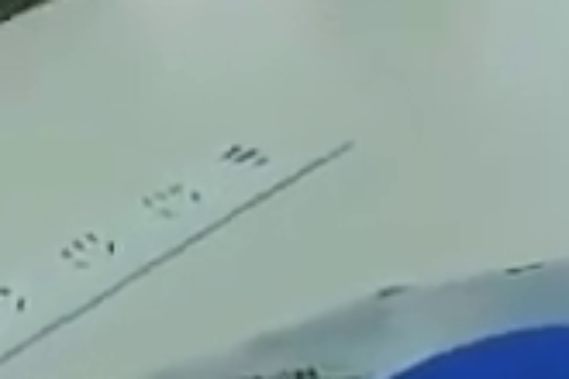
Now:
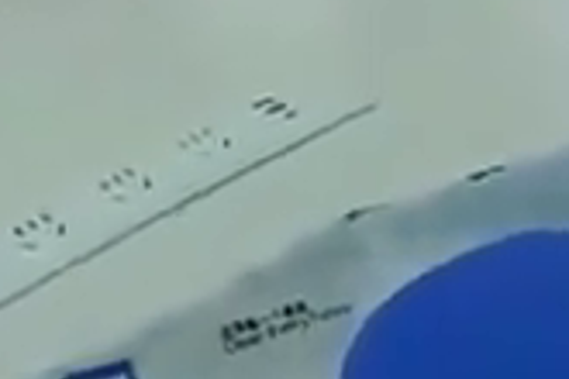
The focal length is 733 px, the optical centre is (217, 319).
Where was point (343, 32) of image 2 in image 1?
[310, 74]
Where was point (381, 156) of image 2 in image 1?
[356, 198]
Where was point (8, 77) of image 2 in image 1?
out of view
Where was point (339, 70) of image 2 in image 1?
[308, 113]
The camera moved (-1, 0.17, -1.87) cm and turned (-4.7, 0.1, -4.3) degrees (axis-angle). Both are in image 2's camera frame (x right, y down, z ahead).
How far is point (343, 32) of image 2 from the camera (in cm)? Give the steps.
Same point in image 1: (310, 74)
Lens distortion: too large to triangulate
Depth by eye ≈ 40.5 cm
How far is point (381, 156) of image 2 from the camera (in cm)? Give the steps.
Same point in image 1: (356, 198)
Lens distortion: too large to triangulate
Depth by eye ≈ 29.6 cm
